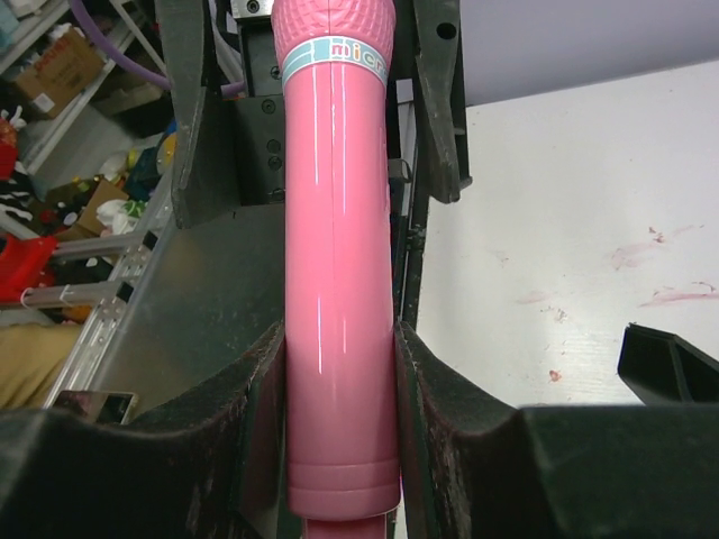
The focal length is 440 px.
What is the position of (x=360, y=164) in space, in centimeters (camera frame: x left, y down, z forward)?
(0.1, -3.2, 13.3)

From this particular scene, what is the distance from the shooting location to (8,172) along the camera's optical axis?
1689mm

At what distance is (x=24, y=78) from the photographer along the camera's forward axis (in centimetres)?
181.6

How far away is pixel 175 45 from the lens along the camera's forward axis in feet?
0.575

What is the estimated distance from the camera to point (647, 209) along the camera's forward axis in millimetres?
539

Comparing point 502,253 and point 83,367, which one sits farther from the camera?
point 83,367

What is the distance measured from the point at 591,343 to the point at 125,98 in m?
2.830

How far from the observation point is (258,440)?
0.284 ft

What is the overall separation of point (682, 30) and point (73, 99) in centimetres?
236.3

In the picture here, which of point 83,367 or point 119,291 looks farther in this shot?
point 119,291

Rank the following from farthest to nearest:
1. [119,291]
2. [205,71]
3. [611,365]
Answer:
[119,291], [611,365], [205,71]

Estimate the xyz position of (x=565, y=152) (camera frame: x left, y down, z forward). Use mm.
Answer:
(-293, -173, 633)

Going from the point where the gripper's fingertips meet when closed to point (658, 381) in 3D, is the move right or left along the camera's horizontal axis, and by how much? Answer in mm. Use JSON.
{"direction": "right", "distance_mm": 104}

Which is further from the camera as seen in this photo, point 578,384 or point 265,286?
point 265,286

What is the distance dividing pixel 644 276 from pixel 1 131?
2145 millimetres

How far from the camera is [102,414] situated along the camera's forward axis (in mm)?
642

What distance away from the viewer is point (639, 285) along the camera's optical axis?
0.490 meters

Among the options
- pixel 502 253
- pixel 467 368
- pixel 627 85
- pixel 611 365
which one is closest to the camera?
pixel 611 365

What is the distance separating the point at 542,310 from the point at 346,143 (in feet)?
1.461

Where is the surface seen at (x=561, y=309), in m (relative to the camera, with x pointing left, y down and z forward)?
(-0.229, 0.043, 0.507)

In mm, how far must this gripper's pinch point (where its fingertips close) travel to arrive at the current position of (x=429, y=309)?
429

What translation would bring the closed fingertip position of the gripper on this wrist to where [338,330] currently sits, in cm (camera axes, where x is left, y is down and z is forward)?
(0.0, -0.4, -2.9)

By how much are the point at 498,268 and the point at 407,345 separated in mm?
478

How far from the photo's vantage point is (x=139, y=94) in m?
2.497

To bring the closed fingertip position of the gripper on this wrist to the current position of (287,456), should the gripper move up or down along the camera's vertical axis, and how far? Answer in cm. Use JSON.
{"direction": "down", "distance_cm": 3.0}

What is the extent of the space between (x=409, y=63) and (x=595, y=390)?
395 millimetres

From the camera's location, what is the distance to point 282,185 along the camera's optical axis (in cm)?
21.2
